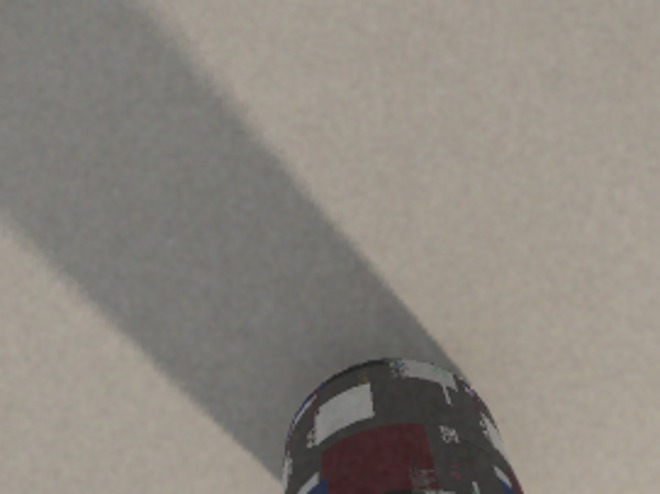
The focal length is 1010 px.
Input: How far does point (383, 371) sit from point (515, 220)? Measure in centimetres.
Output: roughly 4.6 cm
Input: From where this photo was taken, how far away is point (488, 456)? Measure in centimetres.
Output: roughly 20.0 cm
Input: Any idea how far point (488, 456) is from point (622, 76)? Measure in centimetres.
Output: roughly 9.1 cm
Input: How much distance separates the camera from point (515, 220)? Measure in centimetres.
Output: roughly 23.7 cm
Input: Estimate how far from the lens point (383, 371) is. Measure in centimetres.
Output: roughly 23.2 cm
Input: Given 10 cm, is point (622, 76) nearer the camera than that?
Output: no
